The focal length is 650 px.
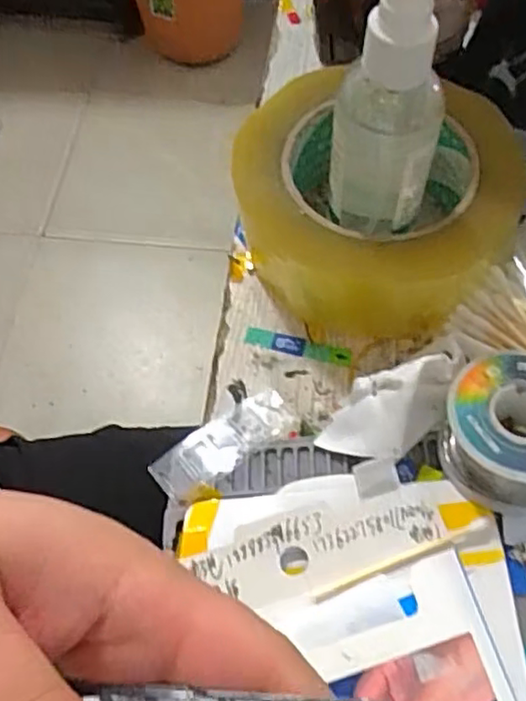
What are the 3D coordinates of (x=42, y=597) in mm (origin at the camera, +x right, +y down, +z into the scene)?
(-46, 52, 141)

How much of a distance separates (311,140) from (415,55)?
0.101 m

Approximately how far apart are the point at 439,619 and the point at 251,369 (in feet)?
0.415

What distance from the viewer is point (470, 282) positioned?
269mm

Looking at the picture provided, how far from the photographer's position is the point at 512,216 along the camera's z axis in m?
0.257

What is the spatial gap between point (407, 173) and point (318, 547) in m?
0.140

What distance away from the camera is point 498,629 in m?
0.216

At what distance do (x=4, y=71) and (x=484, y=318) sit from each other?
1.349m

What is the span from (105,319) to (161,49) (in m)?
0.656

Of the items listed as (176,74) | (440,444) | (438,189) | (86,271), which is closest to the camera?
(440,444)

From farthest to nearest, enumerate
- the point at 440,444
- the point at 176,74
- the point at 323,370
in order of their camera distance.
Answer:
1. the point at 176,74
2. the point at 323,370
3. the point at 440,444

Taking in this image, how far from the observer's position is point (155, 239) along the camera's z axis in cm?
121.5

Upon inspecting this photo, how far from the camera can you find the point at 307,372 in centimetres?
28.2

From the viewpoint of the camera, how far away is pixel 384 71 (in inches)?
8.22

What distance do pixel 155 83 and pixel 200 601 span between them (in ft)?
4.449

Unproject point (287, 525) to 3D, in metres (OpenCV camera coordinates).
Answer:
(0.009, 0.063, 0.233)

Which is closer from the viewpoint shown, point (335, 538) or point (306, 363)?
point (335, 538)

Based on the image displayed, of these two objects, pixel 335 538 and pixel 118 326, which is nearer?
pixel 335 538

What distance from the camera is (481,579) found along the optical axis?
22.5cm

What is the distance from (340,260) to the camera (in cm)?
27.0

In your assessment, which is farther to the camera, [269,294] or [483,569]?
[269,294]

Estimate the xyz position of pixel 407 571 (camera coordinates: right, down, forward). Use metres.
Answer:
(0.052, 0.079, 0.227)

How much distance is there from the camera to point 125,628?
0.472ft
